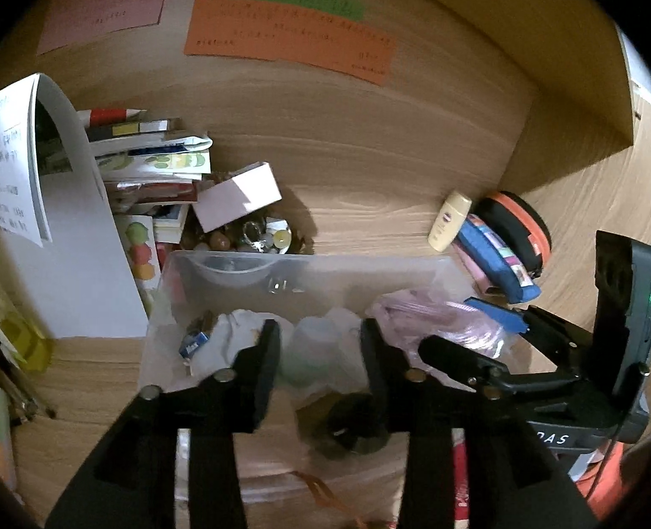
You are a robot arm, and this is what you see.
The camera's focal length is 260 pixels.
- Which of the two, the point at <118, 196> or the point at <444, 253>, is further from the camera?
= point at <444, 253>
- What's the range from the camera to the point at <312, 132>? Measure in inches. A rough figure will do. Leave out the unit.
= 10
- camera to the point at <241, 267> distance pls
Measure in inches. A rough figure will do. Leave out the unit.
= 8
